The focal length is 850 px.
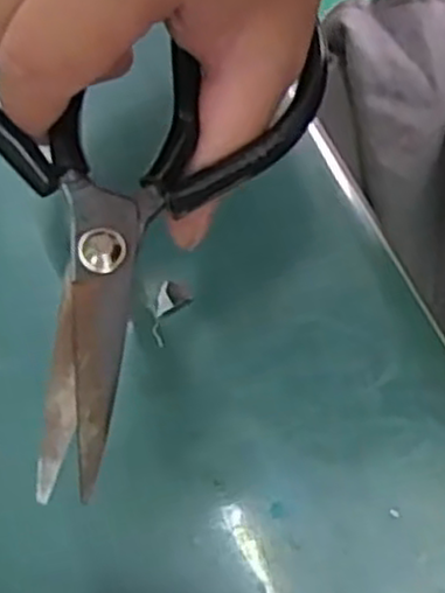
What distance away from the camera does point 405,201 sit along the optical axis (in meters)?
0.383

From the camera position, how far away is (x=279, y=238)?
1.076 ft

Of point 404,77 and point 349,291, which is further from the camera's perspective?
point 404,77

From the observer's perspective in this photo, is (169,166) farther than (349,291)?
No

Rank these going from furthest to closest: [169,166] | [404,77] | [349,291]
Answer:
1. [404,77]
2. [349,291]
3. [169,166]

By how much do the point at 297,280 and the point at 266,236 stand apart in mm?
21

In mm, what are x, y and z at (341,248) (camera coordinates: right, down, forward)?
(46, -19, 330)

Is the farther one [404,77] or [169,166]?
[404,77]

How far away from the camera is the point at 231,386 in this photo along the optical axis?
0.322 m

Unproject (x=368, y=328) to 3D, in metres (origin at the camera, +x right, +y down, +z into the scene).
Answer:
(0.055, 0.012, 0.325)

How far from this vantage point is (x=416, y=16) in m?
0.406

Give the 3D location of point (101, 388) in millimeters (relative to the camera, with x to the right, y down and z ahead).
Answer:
(-31, 23, 219)

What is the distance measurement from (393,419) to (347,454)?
21mm

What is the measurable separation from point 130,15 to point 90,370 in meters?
0.091

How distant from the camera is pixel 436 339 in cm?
32.6

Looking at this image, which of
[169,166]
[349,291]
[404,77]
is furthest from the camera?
[404,77]

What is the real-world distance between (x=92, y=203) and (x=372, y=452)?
0.149m

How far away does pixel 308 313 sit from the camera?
0.325 metres

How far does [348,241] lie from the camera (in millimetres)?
331

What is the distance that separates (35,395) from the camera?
1.040 feet

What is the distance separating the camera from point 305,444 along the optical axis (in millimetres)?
319

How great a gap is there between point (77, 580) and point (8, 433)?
0.058m

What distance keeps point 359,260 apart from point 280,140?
0.311 feet
